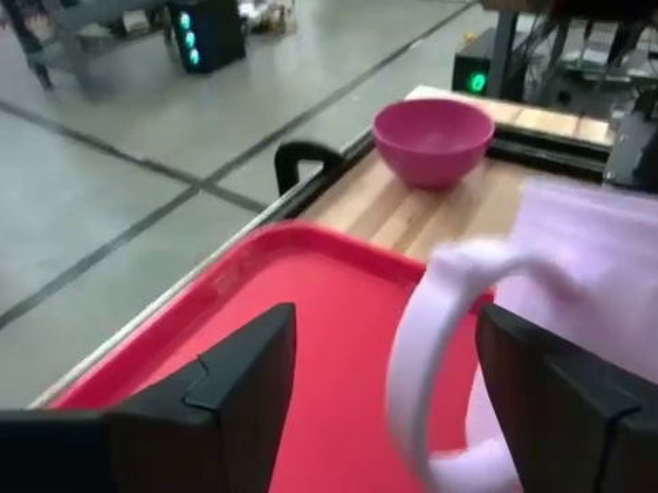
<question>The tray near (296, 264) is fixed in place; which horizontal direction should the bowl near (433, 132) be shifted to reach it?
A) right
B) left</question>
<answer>B</answer>
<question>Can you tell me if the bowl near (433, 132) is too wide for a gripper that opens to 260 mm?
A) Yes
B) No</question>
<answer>B</answer>
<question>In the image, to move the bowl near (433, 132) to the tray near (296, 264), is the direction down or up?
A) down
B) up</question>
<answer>A</answer>
